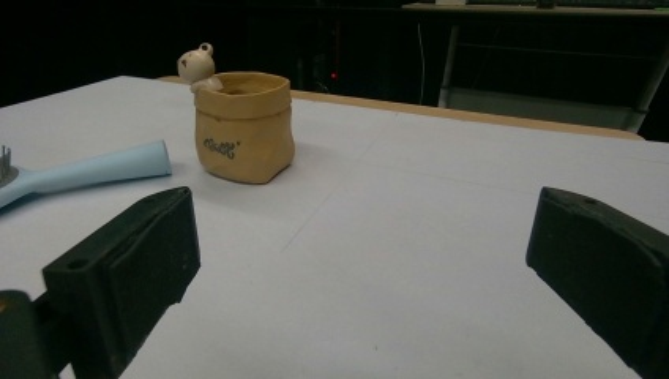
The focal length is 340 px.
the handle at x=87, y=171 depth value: 11.0 in
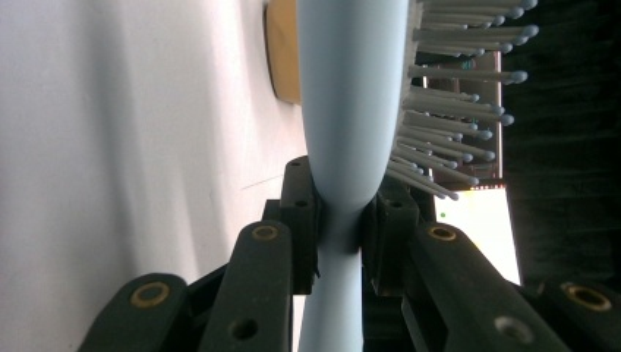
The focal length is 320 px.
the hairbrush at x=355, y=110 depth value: 2.6 in
